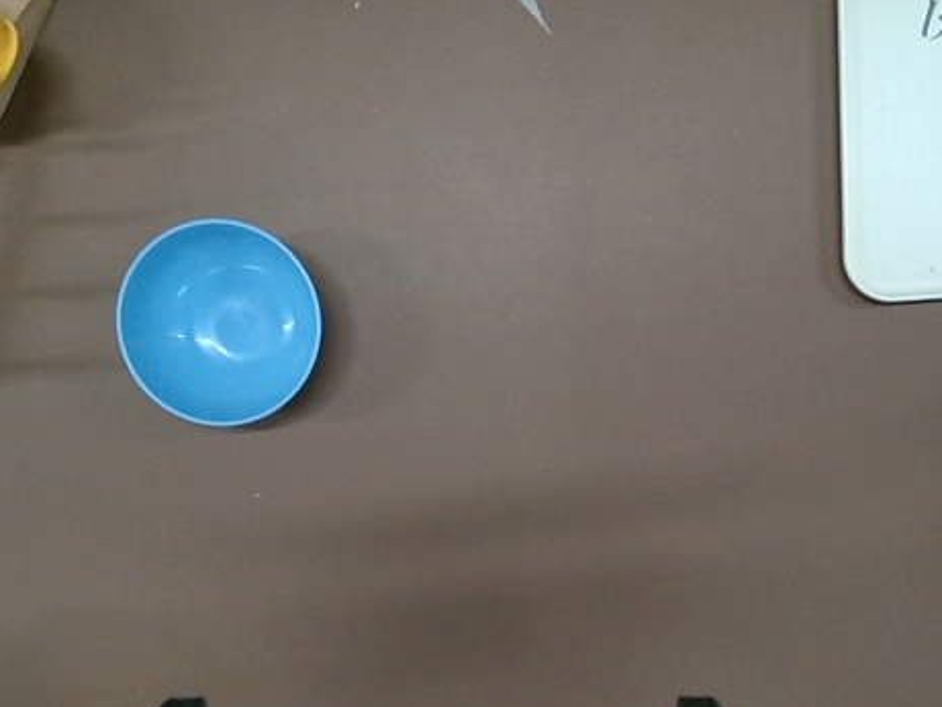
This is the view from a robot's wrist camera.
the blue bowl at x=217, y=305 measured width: 134 mm
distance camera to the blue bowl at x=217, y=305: 548 mm
